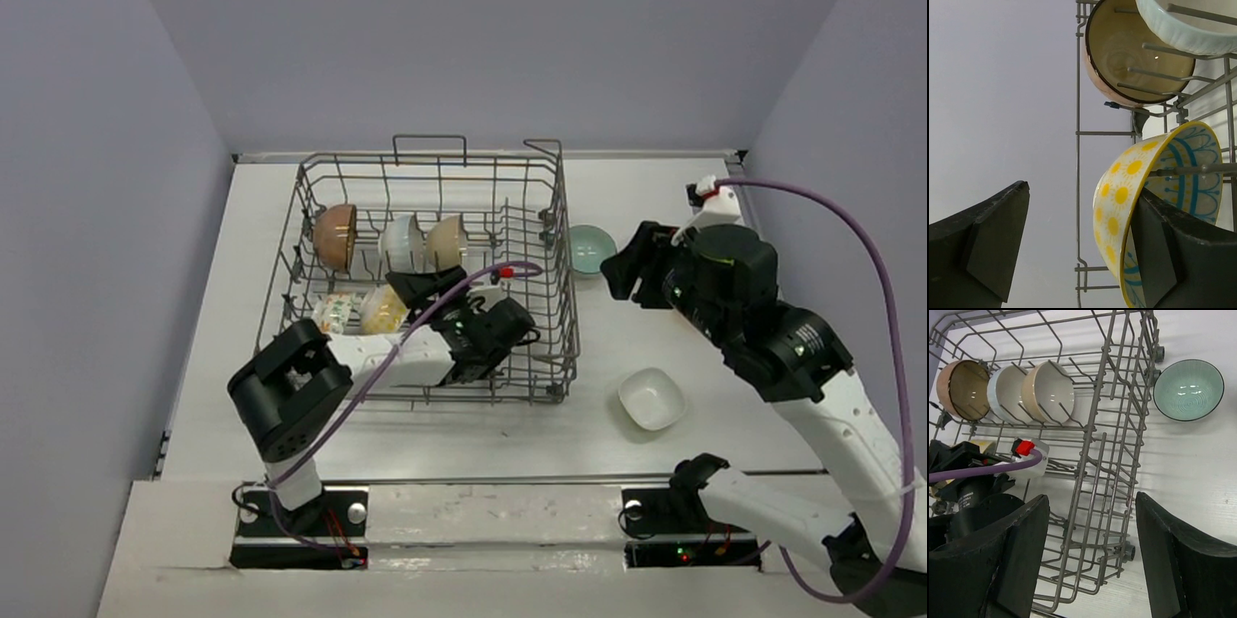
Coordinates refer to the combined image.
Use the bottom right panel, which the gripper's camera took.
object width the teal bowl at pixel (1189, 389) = 11 cm.
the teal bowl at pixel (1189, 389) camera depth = 44 cm.
